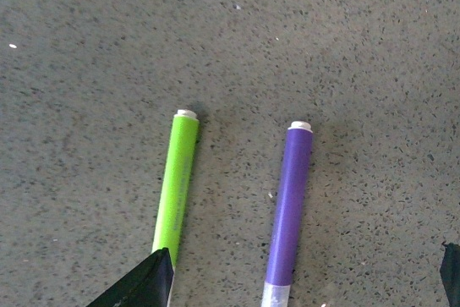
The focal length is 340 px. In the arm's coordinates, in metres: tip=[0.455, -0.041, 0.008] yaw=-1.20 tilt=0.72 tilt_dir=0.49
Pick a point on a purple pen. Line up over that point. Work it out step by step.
Purple pen: at (279, 278)
Where the gripper would land: (300, 256)
Error right in the picture ≈ -0.012 m
Error up in the picture ≈ -0.012 m
Picture right, in the arm's axes = (cos(yaw), sin(yaw)) = (cos(-1.20), sin(-1.20)) = (0.362, -0.932)
Picture up, in the arm's axes = (-sin(yaw), cos(yaw)) = (0.932, 0.362)
Move = error right * picture right + error up * picture up = -0.012 * (0.362, -0.932) + (-0.012) * (0.932, 0.362) = (-0.016, 0.007) m
Target = tip + move = (0.455, -0.041) + (-0.016, 0.007) = (0.439, -0.034) m
Length of the move = sqrt((-0.016)^2 + 0.007^2) = 0.017 m
Lined up to begin with (within 0.02 m)? 0.017 < 0.02, so yes
